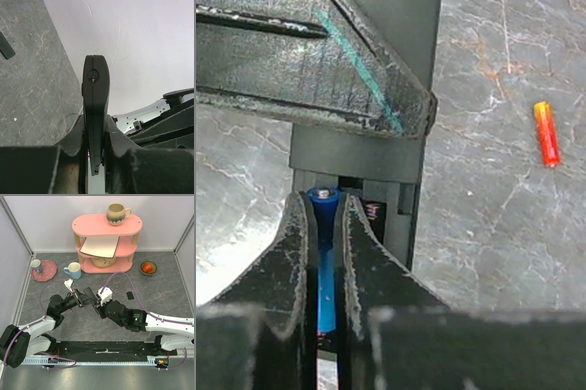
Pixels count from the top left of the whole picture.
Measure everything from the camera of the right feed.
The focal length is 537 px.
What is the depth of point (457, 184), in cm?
35.5
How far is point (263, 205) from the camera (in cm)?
36.2
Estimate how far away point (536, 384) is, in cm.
3.2
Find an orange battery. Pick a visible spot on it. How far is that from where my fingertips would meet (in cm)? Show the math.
Where the fingertips would meet: pixel (326, 208), depth ≈ 14.9 cm
Orange battery: pixel (546, 132), depth ≈ 35.1 cm
Ahead = object depth − fingertip depth = 35.1 − 14.9 = 20.2 cm
Right of the fingertips ≈ 14.2 cm
Down from the fingertips ≈ -2.5 cm
Straight-line distance = √(ahead² + right² + down²) = √(20.2² + 14.2² + (-2.5)²) = 24.8 cm
